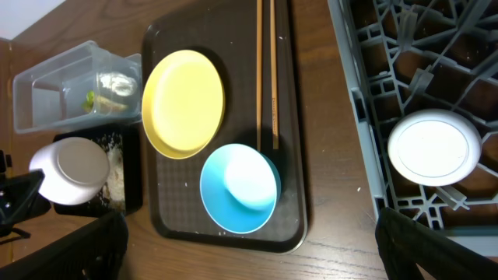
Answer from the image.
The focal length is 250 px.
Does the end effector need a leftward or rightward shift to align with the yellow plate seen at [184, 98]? left
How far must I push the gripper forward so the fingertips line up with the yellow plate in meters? 0.36
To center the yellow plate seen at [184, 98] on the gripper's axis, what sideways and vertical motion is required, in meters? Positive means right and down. -0.11, 0.05
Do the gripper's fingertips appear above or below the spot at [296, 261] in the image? above
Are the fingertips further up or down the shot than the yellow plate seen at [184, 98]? down
